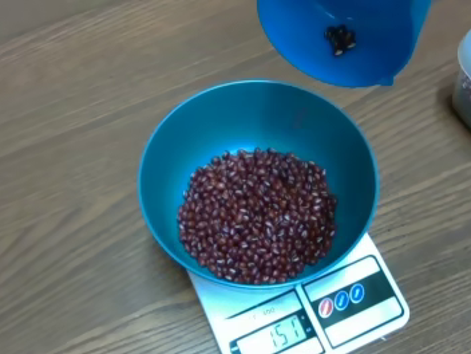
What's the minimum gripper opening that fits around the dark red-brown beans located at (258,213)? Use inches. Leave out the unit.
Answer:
4.8
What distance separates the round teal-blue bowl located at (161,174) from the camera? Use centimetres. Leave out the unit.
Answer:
33.3
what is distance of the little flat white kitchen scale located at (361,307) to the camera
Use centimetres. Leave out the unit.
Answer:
35.0
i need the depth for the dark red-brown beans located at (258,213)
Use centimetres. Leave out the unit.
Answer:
33.8
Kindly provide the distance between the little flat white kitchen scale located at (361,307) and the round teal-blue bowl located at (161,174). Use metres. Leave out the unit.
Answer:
0.190
